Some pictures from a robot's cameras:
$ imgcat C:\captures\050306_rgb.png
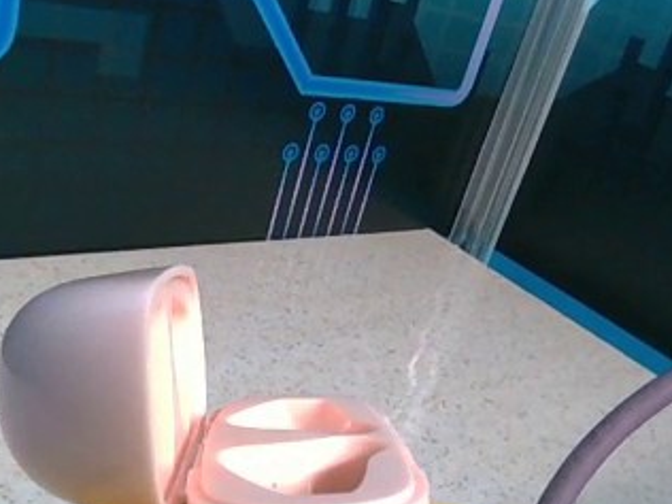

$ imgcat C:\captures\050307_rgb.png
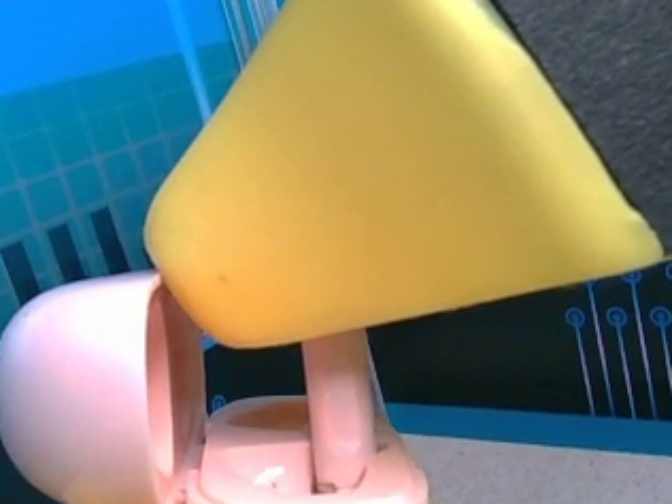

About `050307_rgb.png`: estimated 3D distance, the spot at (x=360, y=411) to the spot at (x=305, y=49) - 30 mm
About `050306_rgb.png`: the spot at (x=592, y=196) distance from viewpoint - 852 mm
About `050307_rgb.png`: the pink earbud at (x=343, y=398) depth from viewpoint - 71 mm
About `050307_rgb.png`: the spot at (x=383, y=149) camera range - 62 mm
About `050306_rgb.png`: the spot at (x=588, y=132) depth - 851 mm
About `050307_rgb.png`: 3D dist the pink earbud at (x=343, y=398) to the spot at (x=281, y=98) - 26 mm
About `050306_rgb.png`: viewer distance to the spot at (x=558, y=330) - 765 mm
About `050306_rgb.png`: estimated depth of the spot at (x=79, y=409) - 65 mm
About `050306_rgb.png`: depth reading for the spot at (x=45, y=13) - 541 mm
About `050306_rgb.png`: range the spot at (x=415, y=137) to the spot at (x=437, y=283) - 153 mm
